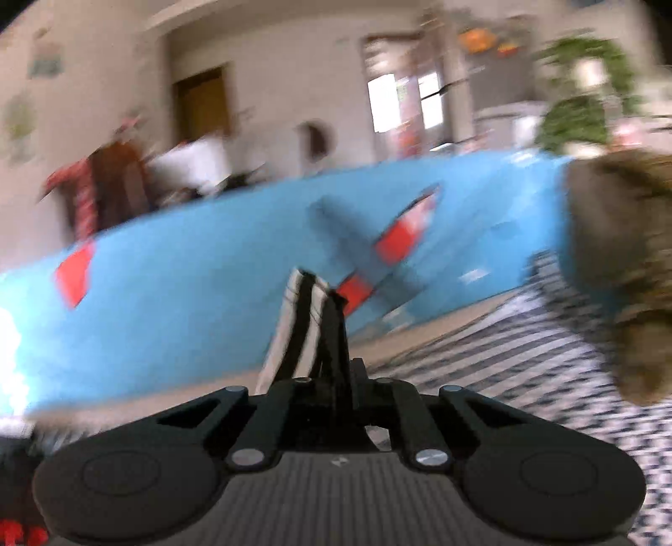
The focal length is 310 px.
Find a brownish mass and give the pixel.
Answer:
(622,268)

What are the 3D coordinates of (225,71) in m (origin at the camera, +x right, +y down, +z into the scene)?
(-1.400, -2.726, 2.994)

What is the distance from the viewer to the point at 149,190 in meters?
1.108

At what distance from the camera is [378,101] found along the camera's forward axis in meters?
3.269

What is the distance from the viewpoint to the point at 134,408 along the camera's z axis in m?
0.241

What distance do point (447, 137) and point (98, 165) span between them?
2020 mm

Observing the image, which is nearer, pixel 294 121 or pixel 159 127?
pixel 159 127

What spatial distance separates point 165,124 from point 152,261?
3071mm

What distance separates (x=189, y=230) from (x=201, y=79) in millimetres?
4146

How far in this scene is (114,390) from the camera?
255 mm

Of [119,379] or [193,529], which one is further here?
[119,379]

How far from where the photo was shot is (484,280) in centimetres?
31.4

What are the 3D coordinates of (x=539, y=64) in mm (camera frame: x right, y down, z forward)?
(1195, -1341, 1192)

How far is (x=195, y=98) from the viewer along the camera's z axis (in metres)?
3.136

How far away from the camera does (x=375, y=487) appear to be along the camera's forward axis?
4.8 centimetres

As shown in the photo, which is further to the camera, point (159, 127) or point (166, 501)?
point (159, 127)

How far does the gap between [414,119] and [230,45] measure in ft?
8.289

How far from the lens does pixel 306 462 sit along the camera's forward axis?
0.055m
